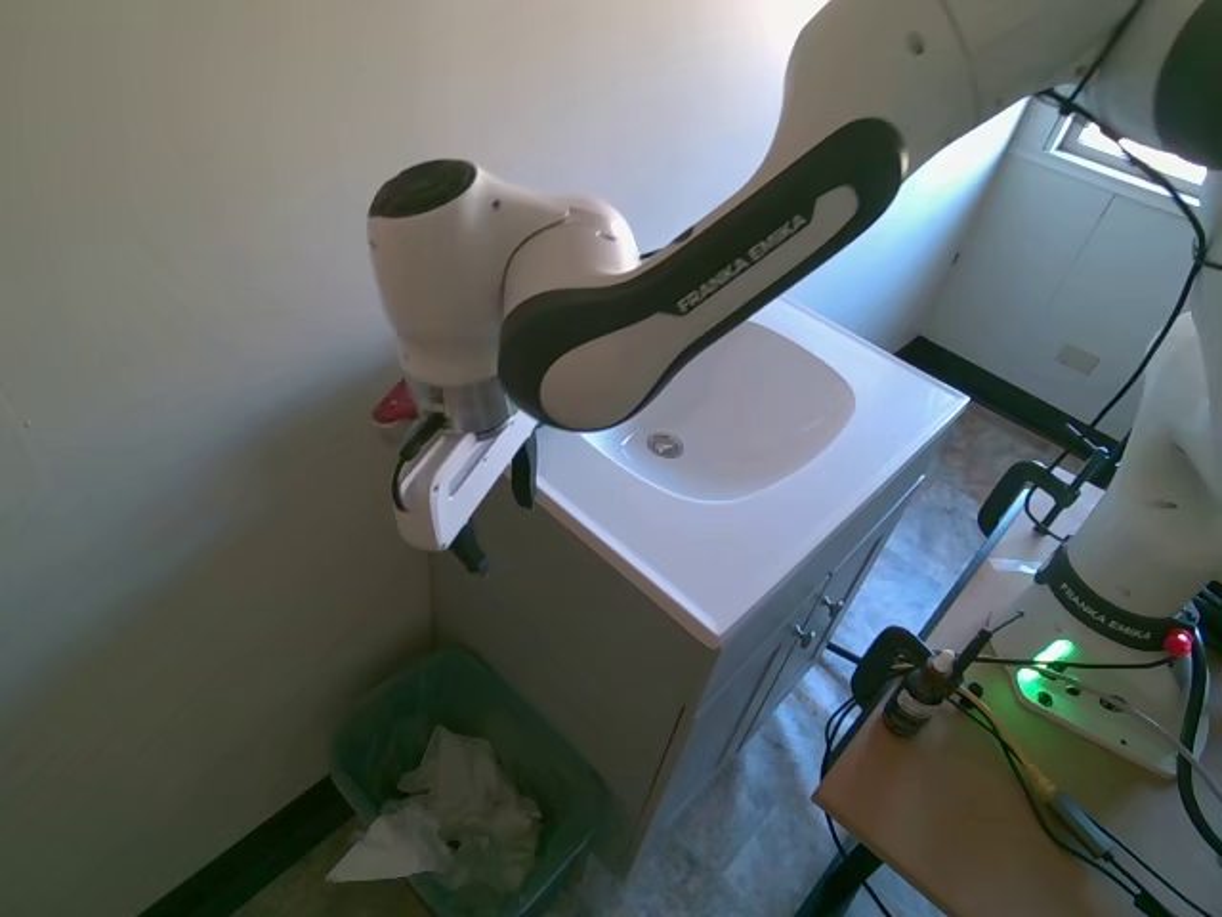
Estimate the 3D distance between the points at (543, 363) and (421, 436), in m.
0.15
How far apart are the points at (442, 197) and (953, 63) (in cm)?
29.8
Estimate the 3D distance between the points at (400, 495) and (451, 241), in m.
0.19
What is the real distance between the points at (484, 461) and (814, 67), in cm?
36.0
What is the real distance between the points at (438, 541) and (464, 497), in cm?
4.1
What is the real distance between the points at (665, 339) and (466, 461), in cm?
21.9
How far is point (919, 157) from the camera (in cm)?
44.7
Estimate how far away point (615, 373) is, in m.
0.44
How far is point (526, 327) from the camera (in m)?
0.44
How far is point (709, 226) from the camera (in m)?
0.42
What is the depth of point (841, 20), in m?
0.43
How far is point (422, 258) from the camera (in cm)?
46.9
